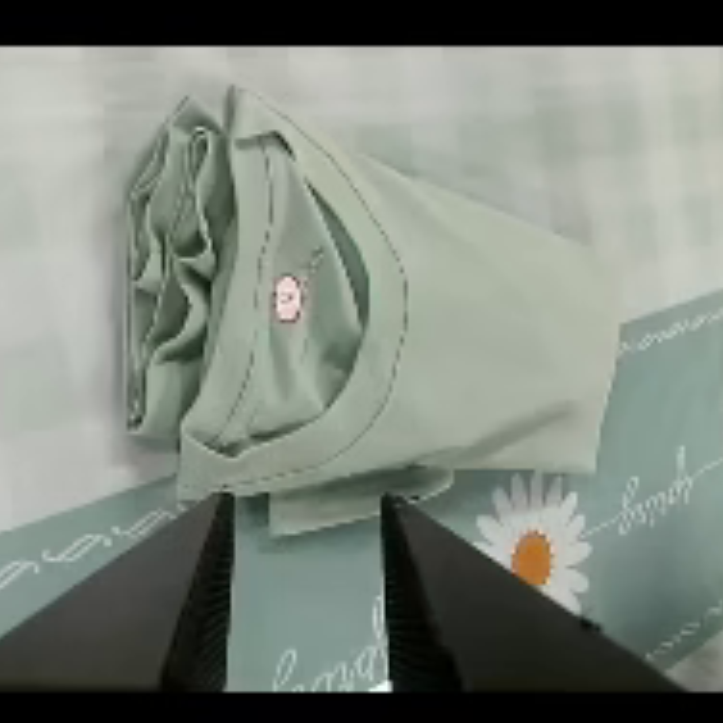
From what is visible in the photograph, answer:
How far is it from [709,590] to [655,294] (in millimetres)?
239

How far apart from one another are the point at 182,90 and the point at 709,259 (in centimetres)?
47.4

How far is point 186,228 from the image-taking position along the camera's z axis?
452 mm

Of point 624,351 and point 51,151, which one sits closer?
point 51,151

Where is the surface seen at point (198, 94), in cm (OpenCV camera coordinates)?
(-8.2, -13.4, 46.4)

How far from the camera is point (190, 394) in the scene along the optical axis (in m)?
0.45

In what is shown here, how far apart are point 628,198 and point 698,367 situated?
0.15 meters

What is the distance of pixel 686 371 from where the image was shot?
0.73 metres

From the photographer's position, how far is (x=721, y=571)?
0.75 meters

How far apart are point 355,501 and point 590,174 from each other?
0.31 meters

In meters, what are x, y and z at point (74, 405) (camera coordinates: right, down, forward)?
(-0.131, 0.020, 0.419)

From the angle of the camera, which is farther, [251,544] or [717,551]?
[717,551]

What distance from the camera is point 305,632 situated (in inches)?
19.41

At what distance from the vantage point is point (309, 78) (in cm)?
50.8

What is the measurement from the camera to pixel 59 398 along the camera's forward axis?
0.41 m

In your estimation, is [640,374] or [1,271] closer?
[1,271]

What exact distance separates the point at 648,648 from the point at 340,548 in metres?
0.30

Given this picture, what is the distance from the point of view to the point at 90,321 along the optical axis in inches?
16.73

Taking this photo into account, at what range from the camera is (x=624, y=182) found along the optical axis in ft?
2.25

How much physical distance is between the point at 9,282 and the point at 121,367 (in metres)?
0.06

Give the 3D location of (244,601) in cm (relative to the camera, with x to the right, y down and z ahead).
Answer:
(-6.0, 12.4, 47.0)
